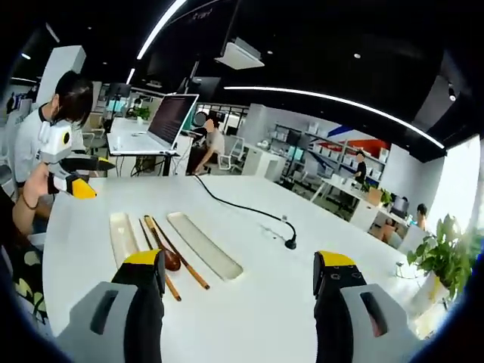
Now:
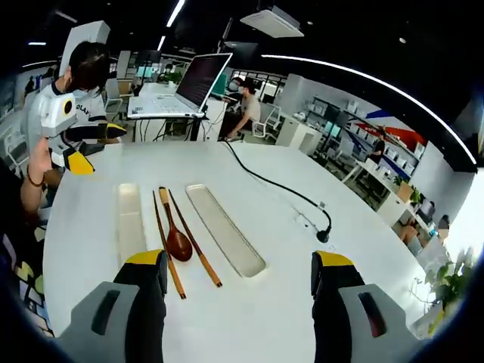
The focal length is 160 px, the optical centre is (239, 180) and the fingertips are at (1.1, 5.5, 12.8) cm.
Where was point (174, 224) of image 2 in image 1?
[162, 244]
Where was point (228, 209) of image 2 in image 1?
[204, 230]
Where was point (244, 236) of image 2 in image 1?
[221, 249]
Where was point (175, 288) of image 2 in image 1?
[169, 292]
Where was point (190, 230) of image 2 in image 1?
[176, 247]
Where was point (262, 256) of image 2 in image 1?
[238, 263]
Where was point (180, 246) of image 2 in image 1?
[170, 259]
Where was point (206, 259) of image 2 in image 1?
[192, 268]
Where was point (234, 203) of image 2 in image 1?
[208, 225]
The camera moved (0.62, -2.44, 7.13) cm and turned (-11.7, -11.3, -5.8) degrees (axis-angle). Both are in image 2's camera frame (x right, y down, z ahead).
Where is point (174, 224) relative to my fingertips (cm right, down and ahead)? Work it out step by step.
Same point in image 1: (162, 244)
Lens distortion: too large to triangulate
Depth by eye: about 25.9 cm
Right of the camera: about -11.6 cm
Down from the camera: about 7.8 cm
Offset = (right, down, depth) - fingertips = (-11.6, 7.8, 25.9) - (1.1, 5.5, 12.8) = (-12.7, 2.3, 13.1) cm
Would closing now pinch that exact spot? no
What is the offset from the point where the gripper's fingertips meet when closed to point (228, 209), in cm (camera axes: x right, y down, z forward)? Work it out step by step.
Same point in image 1: (204, 230)
Lens distortion: too large to triangulate
Depth by eye: about 34.9 cm
Right of the camera: about -2.6 cm
Down from the camera: about 6.4 cm
Offset = (right, down, depth) - fingertips = (-2.6, 6.4, 34.9) - (1.1, 5.5, 12.8) = (-3.7, 0.9, 22.1) cm
Would closing now pinch that exact spot? no
